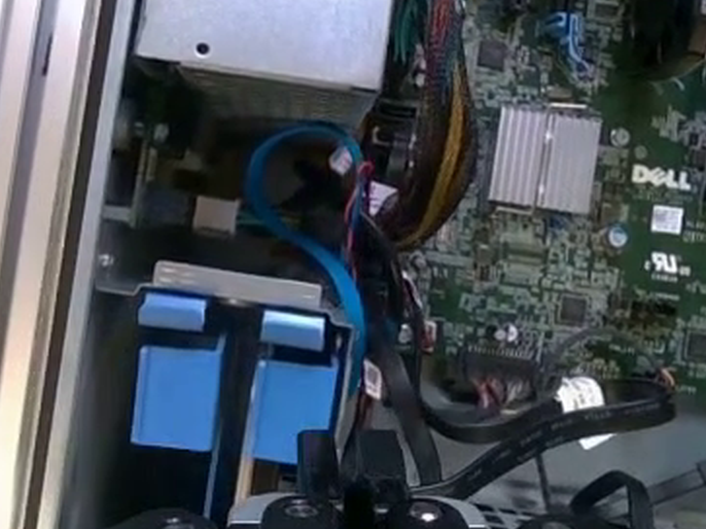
Depth estimate for pixel (123, 242), please. Roughly is fine. Answer: ~209 mm
Depth estimate for pixel (164, 125), please. Roughly is fine. Answer: ~213 mm
Depth estimate for pixel (341, 189), please. Roughly is fine. Answer: ~268 mm
Depth estimate for pixel (263, 376), please. Roughly is fine. Answer: ~199 mm
Depth estimate for pixel (644, 28), please. Roughly is fine. Answer: ~312 mm
